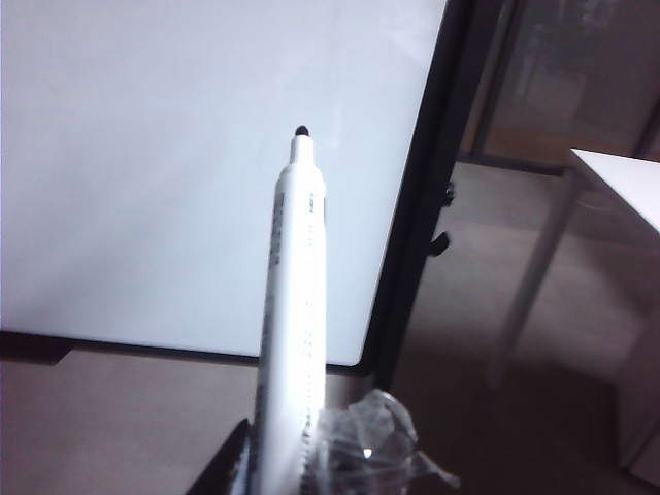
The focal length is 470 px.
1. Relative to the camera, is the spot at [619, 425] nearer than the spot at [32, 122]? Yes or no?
No
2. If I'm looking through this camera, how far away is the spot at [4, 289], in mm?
Approx. 481 mm
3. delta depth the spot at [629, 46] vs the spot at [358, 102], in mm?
Approx. 2391 mm
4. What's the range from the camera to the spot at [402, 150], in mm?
Approx. 397 mm
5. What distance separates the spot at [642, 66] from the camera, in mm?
Approx. 2815 mm
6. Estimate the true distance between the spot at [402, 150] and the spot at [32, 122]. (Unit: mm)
Approx. 309 mm
